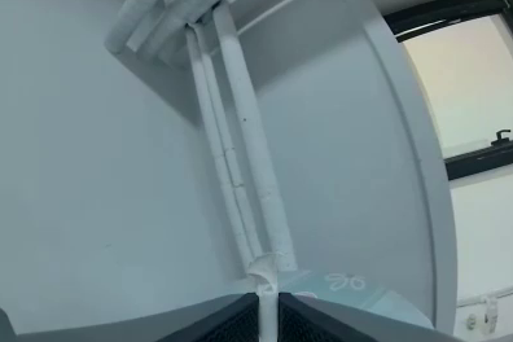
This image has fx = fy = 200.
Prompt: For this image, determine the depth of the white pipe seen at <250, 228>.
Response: 0.794 m

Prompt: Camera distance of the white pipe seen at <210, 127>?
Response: 0.802 m

